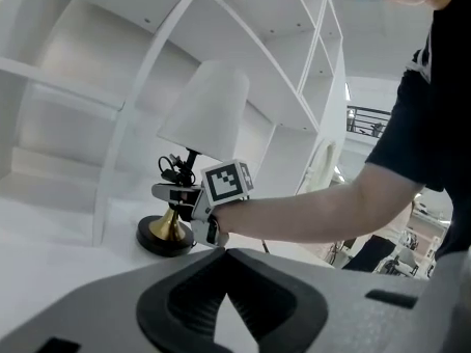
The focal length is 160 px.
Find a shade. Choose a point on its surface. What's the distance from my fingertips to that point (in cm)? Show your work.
Where the fingertips would meet: at (237, 247), depth ≈ 11.0 cm
Shade: at (202, 121), depth ≈ 24.9 cm
Forward = object depth - fingertip depth = 24.9 - 11.0 = 13.9 cm
Right of the fingertips ≈ -4.8 cm
Down from the fingertips ≈ -14.2 cm
Straight-line distance = √(forward² + right² + down²) = √(13.9² + (-4.8)² + (-14.2)²) = 20.4 cm
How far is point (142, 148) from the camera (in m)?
0.442
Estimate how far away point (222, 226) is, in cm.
27.5
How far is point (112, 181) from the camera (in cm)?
39.5
